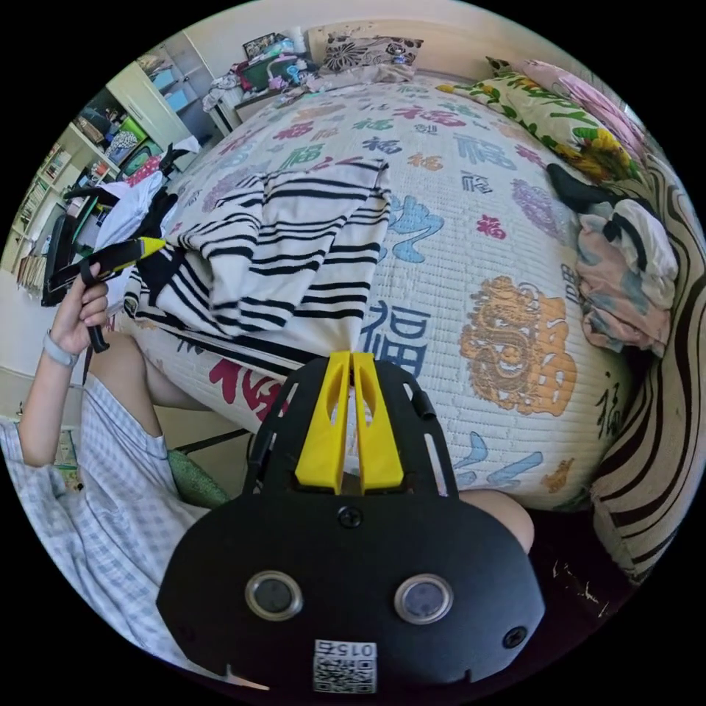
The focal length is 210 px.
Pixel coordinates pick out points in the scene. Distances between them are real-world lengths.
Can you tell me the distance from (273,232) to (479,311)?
0.989 feet

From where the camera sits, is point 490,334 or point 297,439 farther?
point 490,334

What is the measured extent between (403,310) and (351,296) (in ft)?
0.202

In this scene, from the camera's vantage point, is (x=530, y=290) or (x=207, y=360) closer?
(x=530, y=290)

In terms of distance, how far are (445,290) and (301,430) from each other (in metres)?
0.226

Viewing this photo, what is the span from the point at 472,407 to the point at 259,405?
25.1cm

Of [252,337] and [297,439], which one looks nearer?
[297,439]

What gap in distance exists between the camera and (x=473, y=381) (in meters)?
0.204

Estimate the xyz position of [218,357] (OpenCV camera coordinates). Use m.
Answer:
(-0.192, -0.002, 0.254)

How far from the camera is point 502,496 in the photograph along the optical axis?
0.630 feet

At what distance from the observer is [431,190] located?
0.816ft

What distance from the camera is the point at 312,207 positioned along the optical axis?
0.842 feet

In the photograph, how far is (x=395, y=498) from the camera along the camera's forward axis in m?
0.048

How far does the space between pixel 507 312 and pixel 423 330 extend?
111 millimetres

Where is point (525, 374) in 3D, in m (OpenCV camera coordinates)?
(0.201, 0.019, 0.194)

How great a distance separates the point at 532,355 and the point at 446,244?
0.178 metres

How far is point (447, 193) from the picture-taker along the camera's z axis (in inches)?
9.61

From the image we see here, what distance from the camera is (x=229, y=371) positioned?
250 millimetres

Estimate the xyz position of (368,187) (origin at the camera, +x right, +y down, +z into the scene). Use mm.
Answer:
(20, -264, 256)

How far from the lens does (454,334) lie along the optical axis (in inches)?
8.45

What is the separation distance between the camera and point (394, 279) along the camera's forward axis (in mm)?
233

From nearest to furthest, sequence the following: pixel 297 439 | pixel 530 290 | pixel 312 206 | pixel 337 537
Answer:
pixel 337 537, pixel 297 439, pixel 530 290, pixel 312 206

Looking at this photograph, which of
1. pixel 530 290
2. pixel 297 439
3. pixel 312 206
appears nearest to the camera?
pixel 297 439
